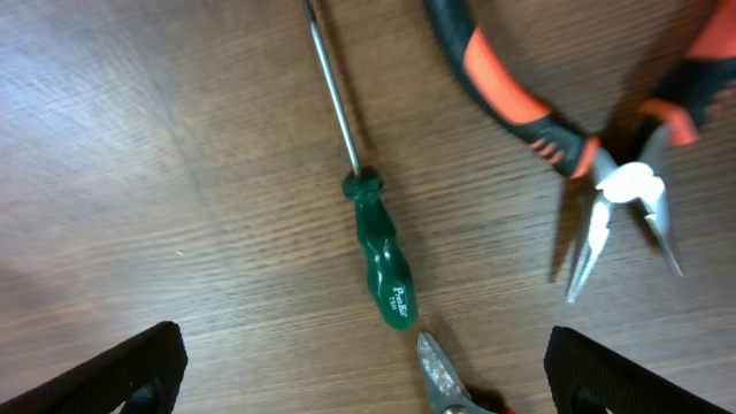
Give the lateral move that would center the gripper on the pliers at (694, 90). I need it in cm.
Right by 10.9 cm.
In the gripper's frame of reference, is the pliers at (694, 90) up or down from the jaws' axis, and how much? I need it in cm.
Up by 5.5 cm.
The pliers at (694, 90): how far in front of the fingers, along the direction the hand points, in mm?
56 mm.
